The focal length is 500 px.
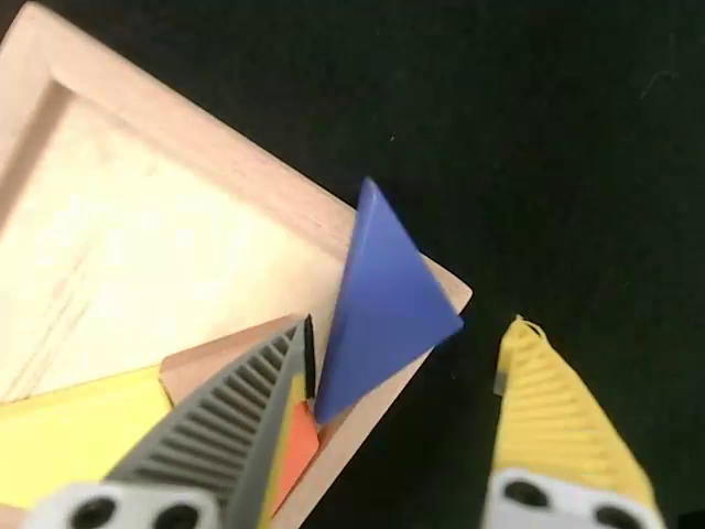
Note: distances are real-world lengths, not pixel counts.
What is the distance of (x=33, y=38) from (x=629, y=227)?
0.167 metres

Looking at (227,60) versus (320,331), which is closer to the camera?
(227,60)

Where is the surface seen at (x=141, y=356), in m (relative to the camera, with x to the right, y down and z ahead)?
(-0.052, 0.026, 0.131)

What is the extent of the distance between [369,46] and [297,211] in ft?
0.141

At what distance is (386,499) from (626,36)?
15.9 cm

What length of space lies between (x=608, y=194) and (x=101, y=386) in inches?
6.04

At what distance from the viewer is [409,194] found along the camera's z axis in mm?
136

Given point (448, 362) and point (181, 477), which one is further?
point (448, 362)

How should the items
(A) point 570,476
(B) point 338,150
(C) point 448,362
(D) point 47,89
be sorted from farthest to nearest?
(C) point 448,362
(B) point 338,150
(D) point 47,89
(A) point 570,476

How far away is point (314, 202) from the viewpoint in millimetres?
124

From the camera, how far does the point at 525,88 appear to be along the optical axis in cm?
13.5

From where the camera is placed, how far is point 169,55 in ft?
0.366

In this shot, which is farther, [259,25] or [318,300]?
[318,300]

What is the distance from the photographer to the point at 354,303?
0.383 ft

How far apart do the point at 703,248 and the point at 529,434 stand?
0.414 ft

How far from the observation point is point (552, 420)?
0.092 meters

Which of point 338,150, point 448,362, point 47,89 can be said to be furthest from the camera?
point 448,362

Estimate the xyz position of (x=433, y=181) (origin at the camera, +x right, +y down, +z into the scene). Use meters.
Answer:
(0.025, -0.021, 0.137)

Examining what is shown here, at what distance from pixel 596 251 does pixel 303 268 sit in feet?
0.309

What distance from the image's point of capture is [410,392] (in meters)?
0.159

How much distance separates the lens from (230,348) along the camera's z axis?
13.0 cm

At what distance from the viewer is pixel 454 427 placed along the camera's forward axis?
6.61 inches

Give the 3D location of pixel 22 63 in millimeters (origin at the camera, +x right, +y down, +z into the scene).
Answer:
(-64, -40, 102)
